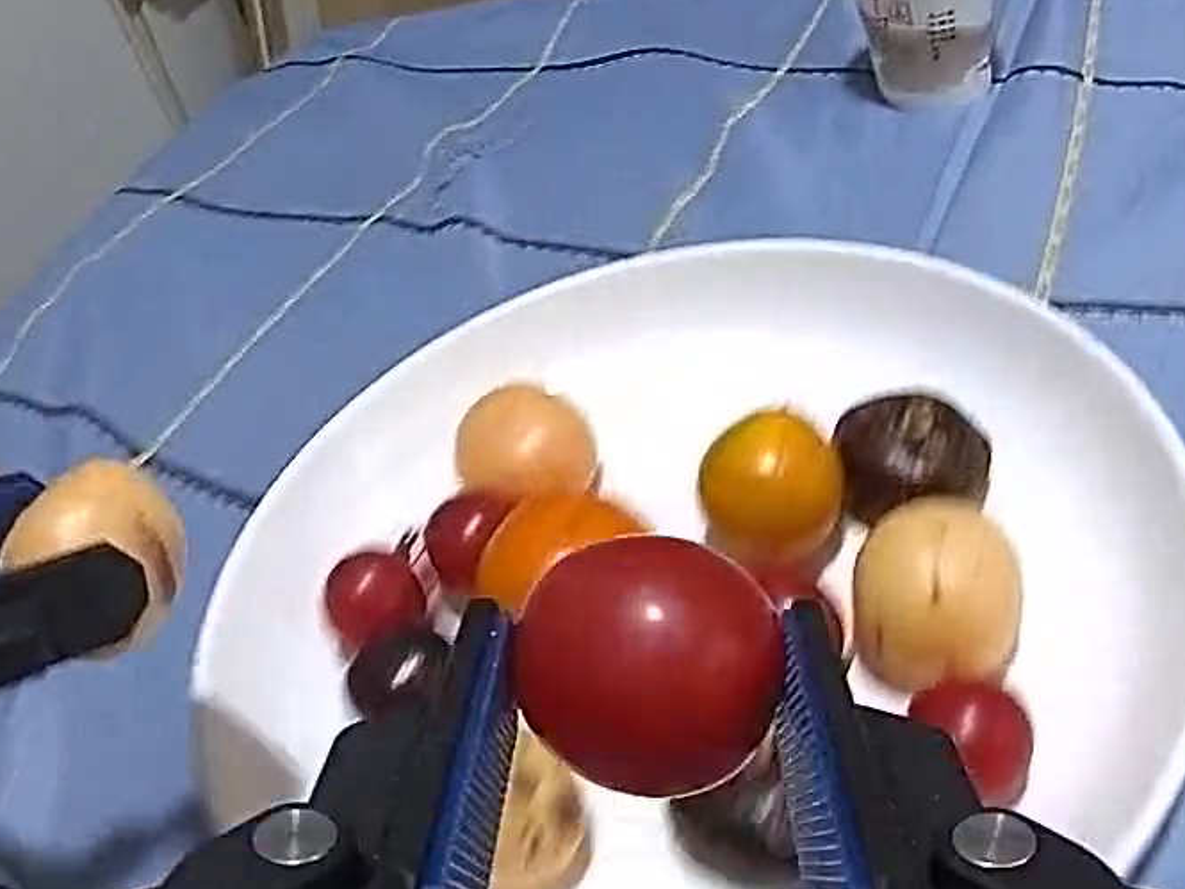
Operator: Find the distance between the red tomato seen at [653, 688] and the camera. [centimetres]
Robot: 10.8 centimetres.
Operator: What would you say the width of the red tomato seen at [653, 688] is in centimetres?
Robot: 2.9 centimetres.
